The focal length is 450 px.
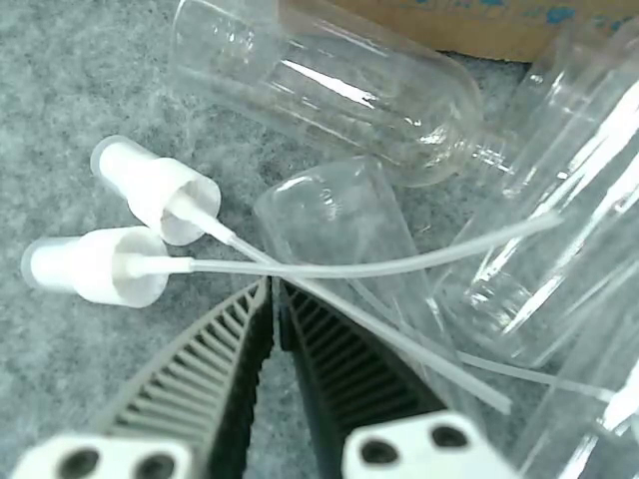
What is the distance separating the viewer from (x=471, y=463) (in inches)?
2.61

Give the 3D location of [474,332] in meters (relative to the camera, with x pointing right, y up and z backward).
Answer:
(0.053, -0.030, -0.151)

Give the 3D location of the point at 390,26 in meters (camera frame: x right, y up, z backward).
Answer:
(0.028, 0.083, -0.172)

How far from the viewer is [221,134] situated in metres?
0.18

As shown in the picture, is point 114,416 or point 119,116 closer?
point 114,416

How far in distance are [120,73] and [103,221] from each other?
62 millimetres

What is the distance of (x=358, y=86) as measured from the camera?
16.8 cm

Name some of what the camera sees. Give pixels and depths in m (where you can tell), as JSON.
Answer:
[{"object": "longer bottle", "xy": [329, 85], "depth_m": 0.170}, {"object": "clear bottle", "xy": [339, 225]}]

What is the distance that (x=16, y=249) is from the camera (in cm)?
16.9

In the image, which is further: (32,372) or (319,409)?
(32,372)

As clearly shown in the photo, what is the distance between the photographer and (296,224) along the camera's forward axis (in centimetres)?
15.7

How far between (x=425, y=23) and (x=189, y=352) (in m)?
0.14

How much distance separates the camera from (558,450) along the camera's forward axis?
0.14 metres

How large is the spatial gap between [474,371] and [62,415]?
0.14m

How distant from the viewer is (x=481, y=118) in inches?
6.67

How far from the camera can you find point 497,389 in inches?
5.83

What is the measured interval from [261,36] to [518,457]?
17.6 cm
